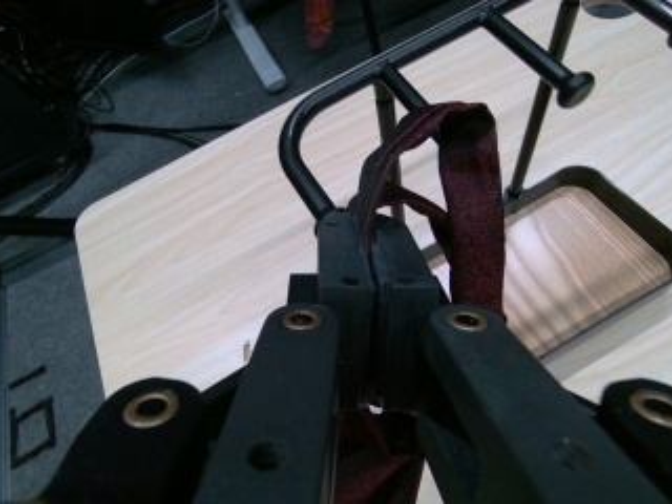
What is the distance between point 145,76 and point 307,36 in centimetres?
61.3

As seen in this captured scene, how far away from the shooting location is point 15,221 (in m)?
1.18

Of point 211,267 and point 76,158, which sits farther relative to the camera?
point 76,158

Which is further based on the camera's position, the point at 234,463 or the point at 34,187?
the point at 34,187

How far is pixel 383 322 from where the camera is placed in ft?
0.29

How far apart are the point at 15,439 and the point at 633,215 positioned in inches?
49.31

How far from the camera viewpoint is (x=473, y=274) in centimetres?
12.1

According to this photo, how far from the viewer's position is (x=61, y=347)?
1115 mm

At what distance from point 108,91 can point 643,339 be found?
1.78 m

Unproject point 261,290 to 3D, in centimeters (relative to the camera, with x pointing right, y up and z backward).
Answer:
(-5.8, -3.0, -35.3)

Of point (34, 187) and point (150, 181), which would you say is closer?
point (150, 181)

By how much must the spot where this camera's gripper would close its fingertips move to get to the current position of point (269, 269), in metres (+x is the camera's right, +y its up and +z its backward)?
(-0.060, -0.012, -0.250)

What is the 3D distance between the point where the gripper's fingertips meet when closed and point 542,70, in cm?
9.7

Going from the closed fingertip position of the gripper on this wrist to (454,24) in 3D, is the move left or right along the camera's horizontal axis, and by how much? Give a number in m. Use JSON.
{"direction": "right", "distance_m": 0.036}

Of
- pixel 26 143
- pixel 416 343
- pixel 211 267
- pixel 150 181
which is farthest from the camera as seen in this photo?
pixel 26 143

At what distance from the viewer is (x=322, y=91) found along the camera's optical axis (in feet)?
0.54

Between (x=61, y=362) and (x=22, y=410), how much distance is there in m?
0.13

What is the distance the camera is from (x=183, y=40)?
1.67 metres

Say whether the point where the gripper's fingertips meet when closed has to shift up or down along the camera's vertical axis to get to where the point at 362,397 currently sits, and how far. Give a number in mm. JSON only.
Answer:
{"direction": "down", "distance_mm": 27}

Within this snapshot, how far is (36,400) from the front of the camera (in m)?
1.05

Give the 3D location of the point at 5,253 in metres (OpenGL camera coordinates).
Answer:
(-0.973, -0.003, -1.312)

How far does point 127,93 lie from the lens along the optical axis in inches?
62.13

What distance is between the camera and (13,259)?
1293mm

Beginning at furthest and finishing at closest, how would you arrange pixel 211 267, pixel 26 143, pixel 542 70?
pixel 26 143 > pixel 211 267 > pixel 542 70

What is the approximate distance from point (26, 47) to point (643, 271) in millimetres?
1825

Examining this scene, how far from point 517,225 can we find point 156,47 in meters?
1.52

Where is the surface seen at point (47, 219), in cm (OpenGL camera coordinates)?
(-78.2, 8.8, -121.2)
